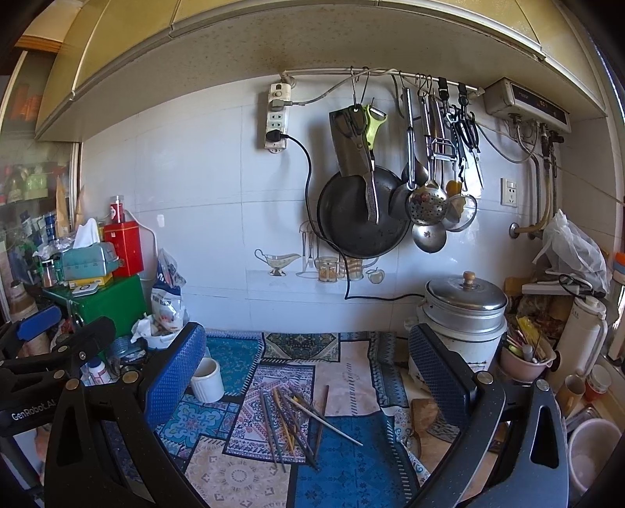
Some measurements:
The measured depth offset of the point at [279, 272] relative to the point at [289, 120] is 11 centimeters.
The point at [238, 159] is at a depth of 62 centimeters.
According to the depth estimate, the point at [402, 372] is 60 centimeters from the camera.
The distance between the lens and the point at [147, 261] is 74 centimeters.
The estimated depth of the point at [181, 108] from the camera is 59 centimeters.
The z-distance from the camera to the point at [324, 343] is 71 centimeters.
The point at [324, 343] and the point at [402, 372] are 26 centimeters apart.
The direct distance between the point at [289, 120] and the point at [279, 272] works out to 43 centimeters.
